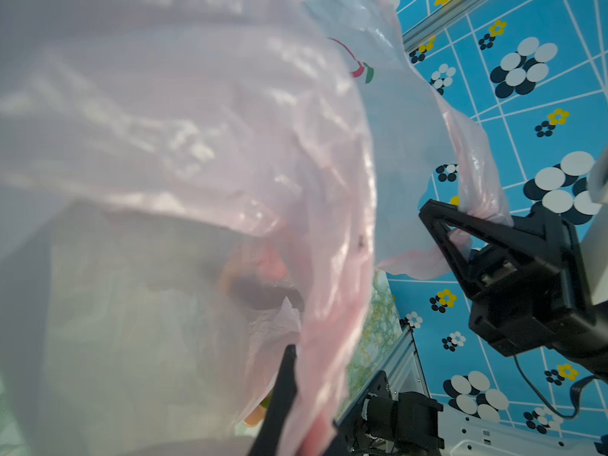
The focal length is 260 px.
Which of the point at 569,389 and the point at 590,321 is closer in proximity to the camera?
the point at 590,321

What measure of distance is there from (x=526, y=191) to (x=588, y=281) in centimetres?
53.2

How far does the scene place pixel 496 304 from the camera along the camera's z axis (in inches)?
8.07

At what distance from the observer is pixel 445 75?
0.651 meters

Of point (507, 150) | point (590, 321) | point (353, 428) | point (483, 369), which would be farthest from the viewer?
point (483, 369)

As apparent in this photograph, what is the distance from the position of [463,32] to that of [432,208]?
65.1cm

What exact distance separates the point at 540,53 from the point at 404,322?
703mm

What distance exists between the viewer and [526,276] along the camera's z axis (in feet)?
0.619

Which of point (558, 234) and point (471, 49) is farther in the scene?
point (471, 49)

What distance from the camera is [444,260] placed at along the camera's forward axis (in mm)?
237

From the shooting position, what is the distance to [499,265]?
20.0 centimetres

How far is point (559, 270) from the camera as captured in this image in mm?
180

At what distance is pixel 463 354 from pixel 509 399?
4.97 inches

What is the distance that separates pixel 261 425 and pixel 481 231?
0.667 feet

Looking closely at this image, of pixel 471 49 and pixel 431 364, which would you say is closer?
pixel 471 49

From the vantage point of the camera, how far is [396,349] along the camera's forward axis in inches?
28.06

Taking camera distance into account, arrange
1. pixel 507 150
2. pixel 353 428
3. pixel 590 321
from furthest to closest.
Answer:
1. pixel 507 150
2. pixel 353 428
3. pixel 590 321

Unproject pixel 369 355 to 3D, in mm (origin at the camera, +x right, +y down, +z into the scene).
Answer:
(152, 276, 620)

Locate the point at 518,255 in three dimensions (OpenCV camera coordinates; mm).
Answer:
(153, 18, 189)

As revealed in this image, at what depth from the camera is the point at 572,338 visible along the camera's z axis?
7.18 inches

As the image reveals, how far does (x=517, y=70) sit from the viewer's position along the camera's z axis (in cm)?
57.0

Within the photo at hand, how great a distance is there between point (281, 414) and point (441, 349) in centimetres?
84.7

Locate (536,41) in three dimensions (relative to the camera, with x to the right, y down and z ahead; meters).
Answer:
(0.503, -0.378, 0.544)
